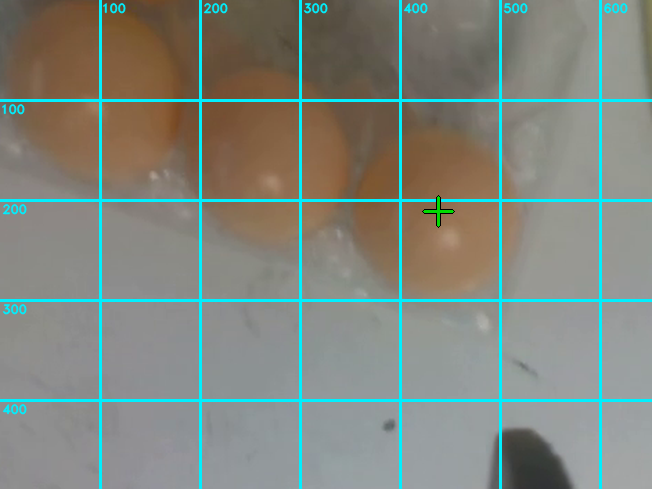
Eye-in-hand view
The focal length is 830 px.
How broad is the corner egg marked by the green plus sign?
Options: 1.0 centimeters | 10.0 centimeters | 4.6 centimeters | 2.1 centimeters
4.6 centimeters
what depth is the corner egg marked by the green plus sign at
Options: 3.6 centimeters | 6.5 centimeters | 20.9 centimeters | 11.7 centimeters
20.9 centimeters
